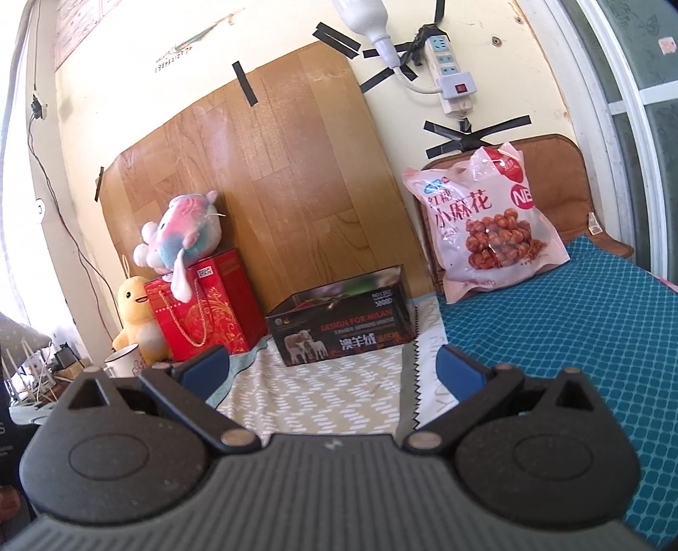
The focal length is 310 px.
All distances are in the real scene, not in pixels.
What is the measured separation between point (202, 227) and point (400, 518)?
58.2 cm

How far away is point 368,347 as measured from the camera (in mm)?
420

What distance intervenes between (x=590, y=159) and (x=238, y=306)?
0.764 m

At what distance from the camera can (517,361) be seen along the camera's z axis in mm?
268

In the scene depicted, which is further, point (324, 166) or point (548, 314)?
point (324, 166)

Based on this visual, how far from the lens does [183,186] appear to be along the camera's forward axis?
644 mm

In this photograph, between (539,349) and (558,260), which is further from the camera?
(558,260)

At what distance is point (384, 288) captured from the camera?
0.396 meters

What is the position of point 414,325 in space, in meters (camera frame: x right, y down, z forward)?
(0.114, 0.073, 0.419)

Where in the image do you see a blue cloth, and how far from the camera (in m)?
(572,339), 0.246 m

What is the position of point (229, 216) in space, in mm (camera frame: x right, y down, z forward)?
(-213, -117, 639)

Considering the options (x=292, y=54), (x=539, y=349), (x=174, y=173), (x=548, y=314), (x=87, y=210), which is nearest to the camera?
(x=539, y=349)

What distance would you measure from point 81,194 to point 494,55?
1.130 meters

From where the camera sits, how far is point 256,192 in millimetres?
608

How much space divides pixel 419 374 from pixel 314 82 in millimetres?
533

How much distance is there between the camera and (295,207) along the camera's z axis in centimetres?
59.6

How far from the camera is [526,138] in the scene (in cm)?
47.6

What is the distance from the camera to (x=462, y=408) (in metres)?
0.065
